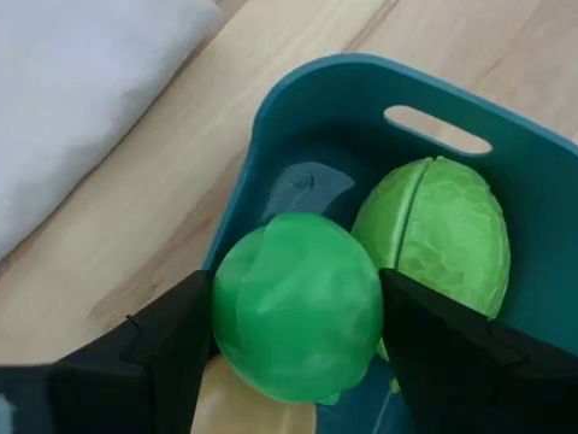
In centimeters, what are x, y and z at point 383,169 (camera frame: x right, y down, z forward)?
(3.4, -1.8, 14.7)

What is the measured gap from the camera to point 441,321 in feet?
0.25

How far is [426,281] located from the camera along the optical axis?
110mm

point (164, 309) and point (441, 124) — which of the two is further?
point (441, 124)

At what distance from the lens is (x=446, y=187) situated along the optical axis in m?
0.12

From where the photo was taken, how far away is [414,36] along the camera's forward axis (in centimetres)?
16.0

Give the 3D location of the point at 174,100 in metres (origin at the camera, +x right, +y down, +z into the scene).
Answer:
(-0.043, -0.043, 0.142)

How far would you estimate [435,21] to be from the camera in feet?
0.53

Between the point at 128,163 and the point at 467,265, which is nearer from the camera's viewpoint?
the point at 467,265

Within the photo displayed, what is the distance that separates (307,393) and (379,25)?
0.14 m

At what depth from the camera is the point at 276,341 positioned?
79 mm

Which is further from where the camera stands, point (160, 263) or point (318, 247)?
point (160, 263)

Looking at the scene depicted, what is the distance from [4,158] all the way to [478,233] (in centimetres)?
14.6

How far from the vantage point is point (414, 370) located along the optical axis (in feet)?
0.28

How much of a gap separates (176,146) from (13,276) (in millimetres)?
75

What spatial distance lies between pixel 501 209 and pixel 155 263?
0.12m

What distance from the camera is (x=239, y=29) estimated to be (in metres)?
0.15

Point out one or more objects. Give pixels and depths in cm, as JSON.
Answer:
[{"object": "bright green ball", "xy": [296, 303], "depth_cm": 8.1}, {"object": "teal tupperware", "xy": [543, 134], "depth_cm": 10.3}]
